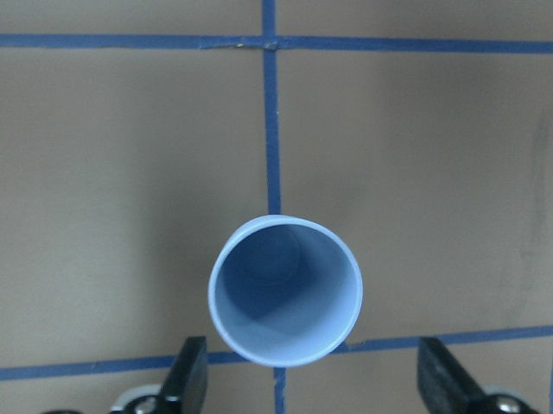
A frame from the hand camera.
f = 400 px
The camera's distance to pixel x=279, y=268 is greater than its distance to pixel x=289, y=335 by 7.4 cm.
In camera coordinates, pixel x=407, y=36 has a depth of 30.6 cm.
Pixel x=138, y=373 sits 30.7 cm from the camera.
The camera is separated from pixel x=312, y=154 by 30.7 cm.
